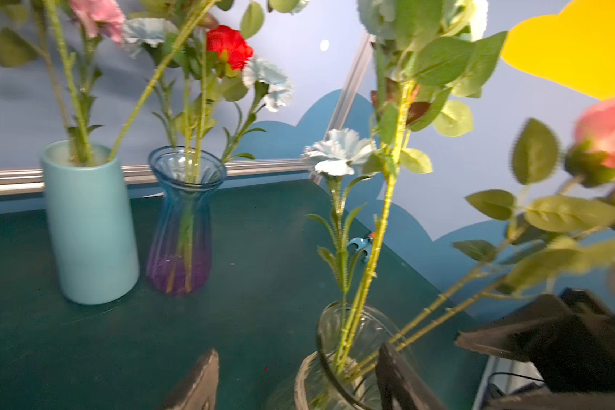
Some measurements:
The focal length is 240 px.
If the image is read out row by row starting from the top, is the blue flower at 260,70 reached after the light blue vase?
no
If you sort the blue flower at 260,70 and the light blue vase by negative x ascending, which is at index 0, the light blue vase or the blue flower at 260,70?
the blue flower
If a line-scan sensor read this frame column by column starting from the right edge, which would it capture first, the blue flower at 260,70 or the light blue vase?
the blue flower
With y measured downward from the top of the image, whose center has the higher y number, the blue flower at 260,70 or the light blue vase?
the light blue vase
